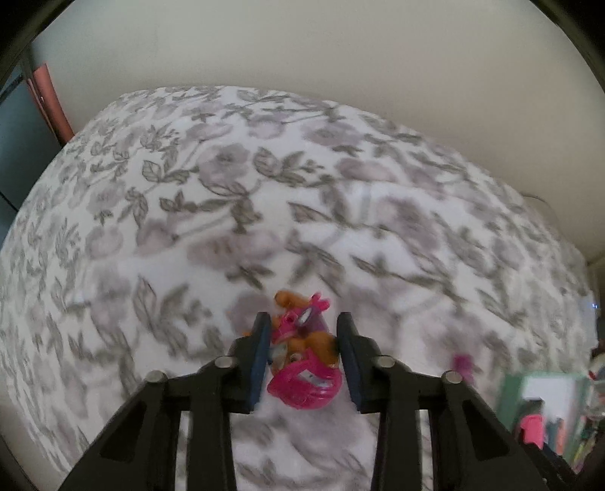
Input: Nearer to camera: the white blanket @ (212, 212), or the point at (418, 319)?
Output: The point at (418, 319).
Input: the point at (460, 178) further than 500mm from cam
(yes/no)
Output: No.
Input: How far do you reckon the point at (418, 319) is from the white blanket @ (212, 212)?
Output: 209mm.
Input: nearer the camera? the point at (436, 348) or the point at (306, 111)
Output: The point at (436, 348).
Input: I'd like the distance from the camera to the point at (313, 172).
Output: 231mm.
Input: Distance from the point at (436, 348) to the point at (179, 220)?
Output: 263mm.
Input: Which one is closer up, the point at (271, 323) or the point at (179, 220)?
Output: The point at (271, 323).
